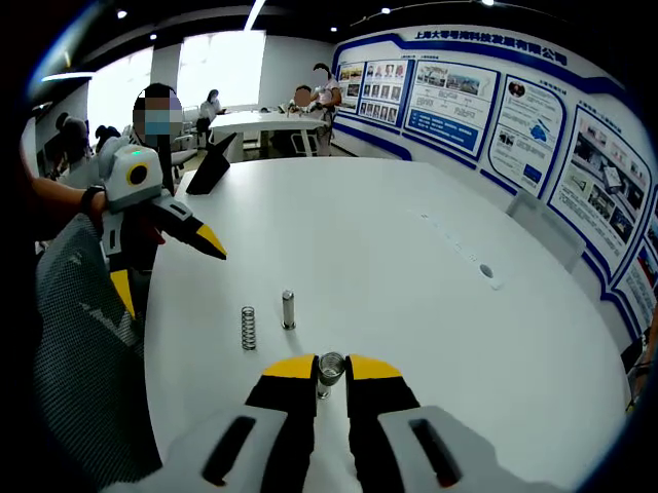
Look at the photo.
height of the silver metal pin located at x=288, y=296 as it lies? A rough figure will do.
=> 6 centimetres
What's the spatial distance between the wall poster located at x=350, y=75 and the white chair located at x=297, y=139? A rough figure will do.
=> 224 centimetres
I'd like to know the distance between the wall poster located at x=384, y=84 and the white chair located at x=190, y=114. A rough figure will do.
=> 339 centimetres
